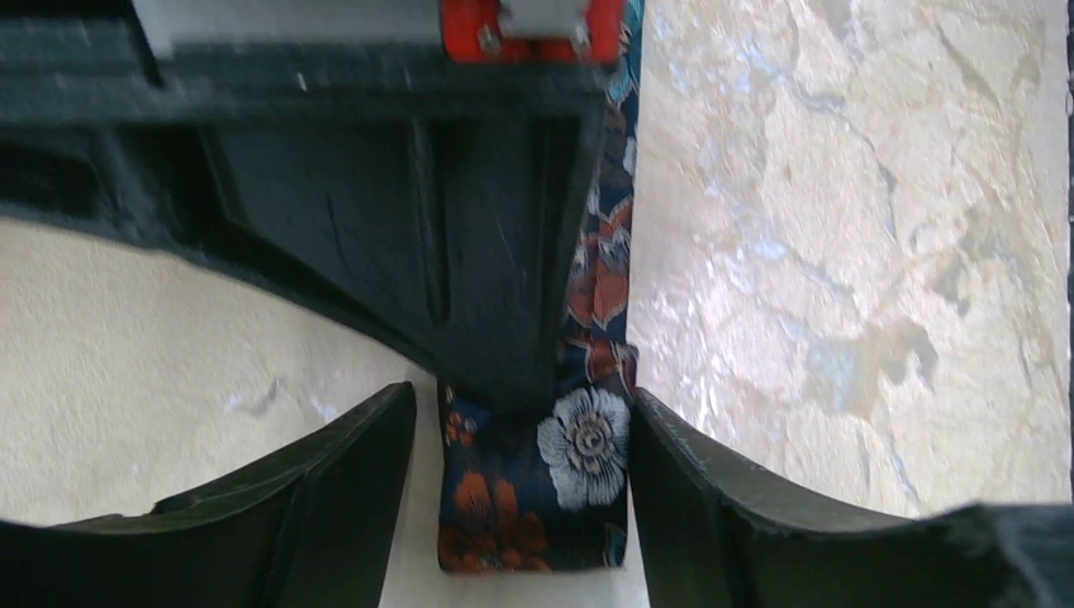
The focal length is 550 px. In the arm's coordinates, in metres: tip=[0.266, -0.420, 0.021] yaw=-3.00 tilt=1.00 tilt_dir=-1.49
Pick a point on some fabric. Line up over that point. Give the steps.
Fabric: at (535, 465)
Going straight down, the gripper lands at: (514, 396)
Offset right in the picture ≈ 0.005 m
Offset up in the picture ≈ -0.017 m
Picture right, in the arm's axes = (cos(yaw), sin(yaw)) = (cos(-3.00), sin(-3.00)) = (-0.990, -0.141)
Picture up, in the arm's axes = (-sin(yaw), cos(yaw)) = (0.141, -0.990)
Move = offset right × picture right + offset up × picture up = 0.005 × (-0.990, -0.141) + (-0.017) × (0.141, -0.990) = (-0.007, 0.016) m
Goal = tip + move = (0.266, -0.420) + (-0.007, 0.016) = (0.259, -0.404) m
Distance to move = √((-0.007)² + 0.016²) = 0.017 m
Lined up already (within 0.02 m)? 0.017 < 0.02, so yes
